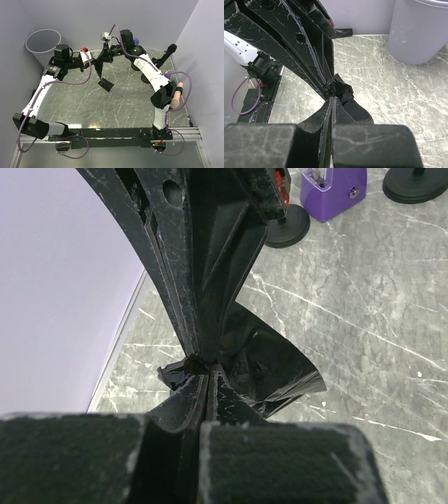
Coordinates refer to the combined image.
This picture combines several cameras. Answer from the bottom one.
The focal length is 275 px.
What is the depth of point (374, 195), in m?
0.541
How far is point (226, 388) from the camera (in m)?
0.106
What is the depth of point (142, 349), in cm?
60.9
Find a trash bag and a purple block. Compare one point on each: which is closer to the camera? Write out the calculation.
Trash bag: pixel (269, 368), depth ≈ 17.7 cm
Purple block: pixel (332, 192), depth ≈ 50.9 cm
Compare the depths: 17.7 < 50.9
Closer to the camera: trash bag
